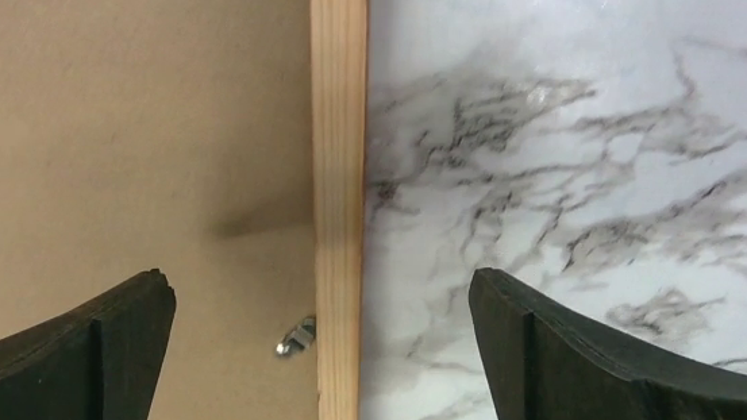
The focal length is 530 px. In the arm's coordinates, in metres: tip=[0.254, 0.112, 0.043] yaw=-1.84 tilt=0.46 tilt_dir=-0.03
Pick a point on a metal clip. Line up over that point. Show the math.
Metal clip: pixel (299, 339)
Where the gripper would land: (329, 252)
Offset right in the picture ~ -0.013 m
Offset up in the picture ~ -0.042 m
Picture right, in the arm's axes = (cos(yaw), sin(yaw)) = (cos(-1.84), sin(-1.84)) = (-0.266, -0.964)
Picture up, in the arm's axes = (-sin(yaw), cos(yaw)) = (0.964, -0.266)
Move = offset right * picture right + offset up * picture up = -0.013 * (-0.266, -0.964) + (-0.042) * (0.964, -0.266) = (-0.037, 0.024) m
Target = tip + move = (0.254, 0.112) + (-0.037, 0.024) = (0.217, 0.136) m
Distance to move = sqrt((-0.037)**2 + 0.024**2) = 0.044 m
Lined up before moving (within 0.02 m)? 0.044 >= 0.02, so no
